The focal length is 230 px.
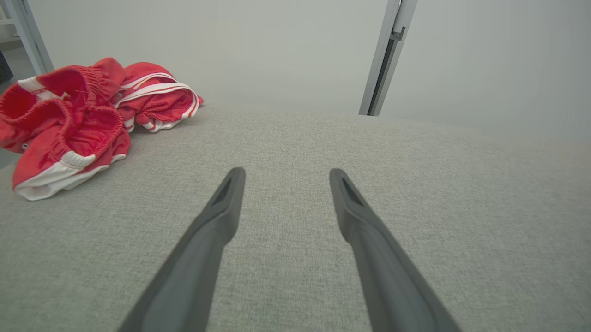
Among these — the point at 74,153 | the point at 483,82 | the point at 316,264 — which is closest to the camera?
the point at 316,264

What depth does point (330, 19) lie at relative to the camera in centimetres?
59.4

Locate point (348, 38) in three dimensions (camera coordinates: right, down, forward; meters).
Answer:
(0.146, -0.331, 0.620)

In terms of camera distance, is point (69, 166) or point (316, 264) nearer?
point (316, 264)

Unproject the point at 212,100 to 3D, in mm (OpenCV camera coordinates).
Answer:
(-268, -190, 732)

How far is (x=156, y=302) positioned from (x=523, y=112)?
1.047 meters

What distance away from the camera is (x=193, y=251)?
65 millimetres

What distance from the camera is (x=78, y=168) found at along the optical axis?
0.679 ft

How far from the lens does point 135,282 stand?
0.506ft

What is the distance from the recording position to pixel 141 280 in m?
0.156

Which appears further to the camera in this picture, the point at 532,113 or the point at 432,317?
the point at 532,113

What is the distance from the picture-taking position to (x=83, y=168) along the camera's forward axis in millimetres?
215

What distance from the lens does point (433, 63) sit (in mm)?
653

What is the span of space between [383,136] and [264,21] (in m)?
0.475

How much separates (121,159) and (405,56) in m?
0.715

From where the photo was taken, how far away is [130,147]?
28.4cm

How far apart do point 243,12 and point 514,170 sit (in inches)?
26.05

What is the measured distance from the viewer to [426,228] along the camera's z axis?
0.204 meters

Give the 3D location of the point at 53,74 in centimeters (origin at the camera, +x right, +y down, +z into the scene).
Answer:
(-26.1, -9.1, 22.9)

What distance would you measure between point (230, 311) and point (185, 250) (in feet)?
0.360

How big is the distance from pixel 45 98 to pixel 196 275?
1.043 feet

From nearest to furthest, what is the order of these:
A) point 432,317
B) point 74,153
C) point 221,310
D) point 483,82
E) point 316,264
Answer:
point 432,317 < point 221,310 < point 316,264 < point 74,153 < point 483,82

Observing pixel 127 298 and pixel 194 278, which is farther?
pixel 127 298
